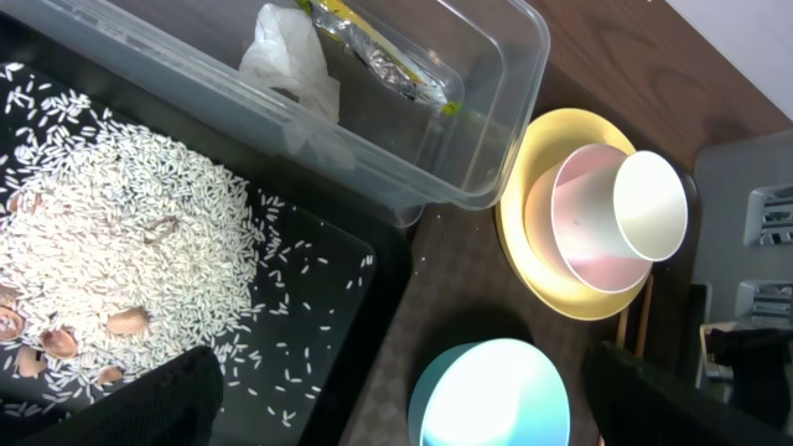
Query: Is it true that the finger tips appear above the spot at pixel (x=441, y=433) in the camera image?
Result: yes
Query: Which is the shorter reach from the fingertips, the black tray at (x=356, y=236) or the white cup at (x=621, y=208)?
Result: black tray
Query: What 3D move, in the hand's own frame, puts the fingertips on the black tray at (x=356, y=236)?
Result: left by 30 mm / down by 61 mm / forward by 183 mm
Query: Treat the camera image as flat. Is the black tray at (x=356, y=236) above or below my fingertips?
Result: above
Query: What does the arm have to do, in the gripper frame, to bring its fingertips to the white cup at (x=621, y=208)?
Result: right by 161 mm / down by 45 mm / forward by 195 mm
